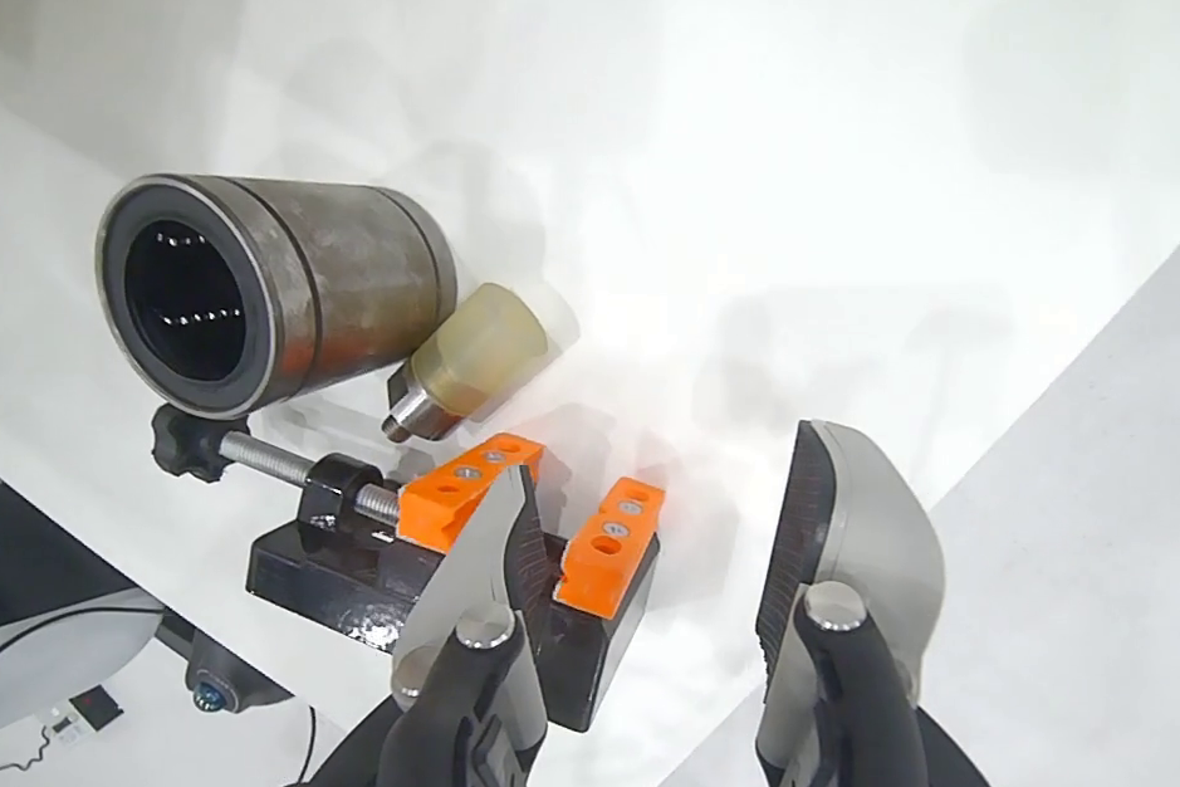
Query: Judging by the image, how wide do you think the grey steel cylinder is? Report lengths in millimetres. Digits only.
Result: 48
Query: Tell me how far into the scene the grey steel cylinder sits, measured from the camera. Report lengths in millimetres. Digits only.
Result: 119
